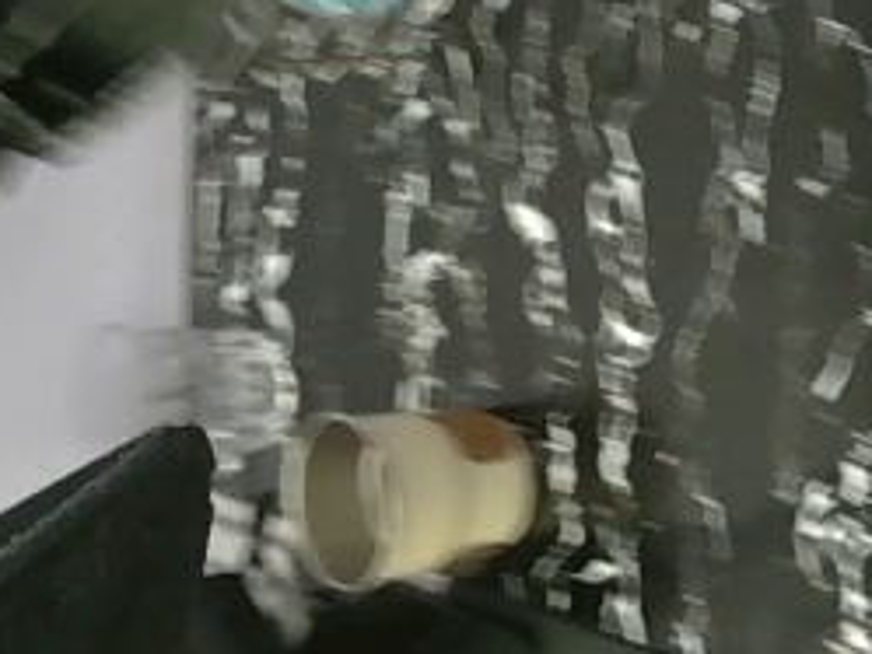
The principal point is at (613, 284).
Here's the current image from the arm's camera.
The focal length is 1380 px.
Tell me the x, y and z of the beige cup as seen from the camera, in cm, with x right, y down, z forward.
[-9.2, 9.0, 57.6]
